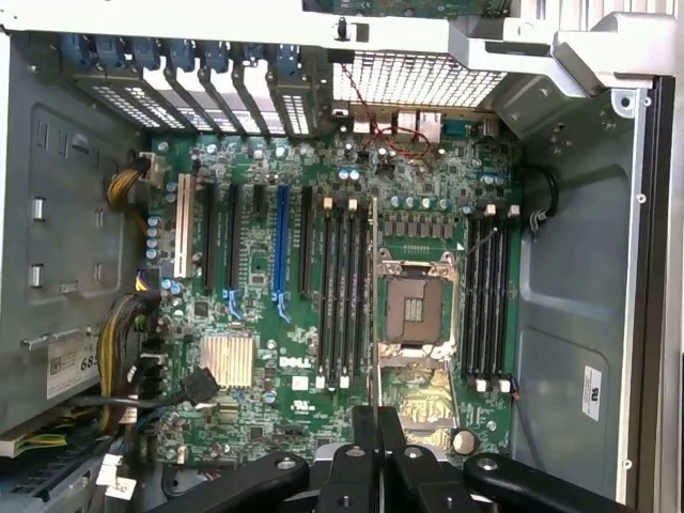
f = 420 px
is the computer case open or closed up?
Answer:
it's open, with the insides showing.
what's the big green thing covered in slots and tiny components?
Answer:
a computer motherboard
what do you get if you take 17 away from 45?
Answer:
45 minus 17 is 28.
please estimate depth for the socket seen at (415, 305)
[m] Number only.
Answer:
0.365
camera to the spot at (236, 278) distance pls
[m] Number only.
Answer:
0.358
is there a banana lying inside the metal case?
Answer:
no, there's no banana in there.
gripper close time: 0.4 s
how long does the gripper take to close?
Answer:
0.4 s
